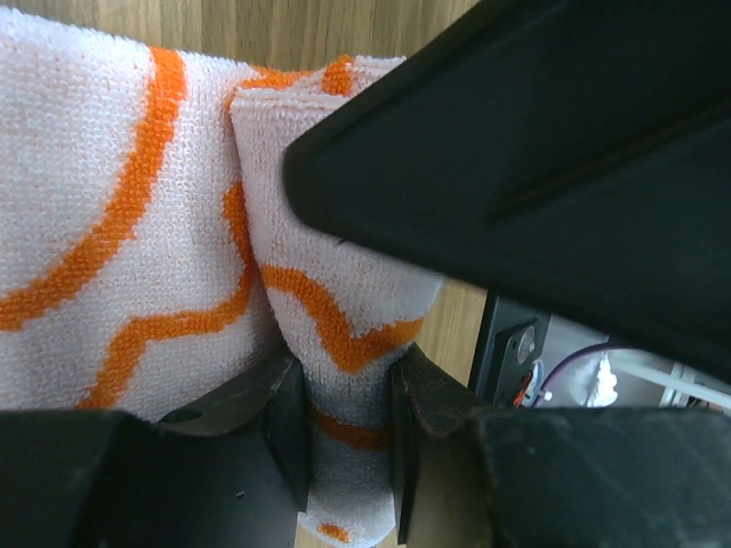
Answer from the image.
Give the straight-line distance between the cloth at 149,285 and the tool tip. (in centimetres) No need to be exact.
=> 7 cm in a straight line.
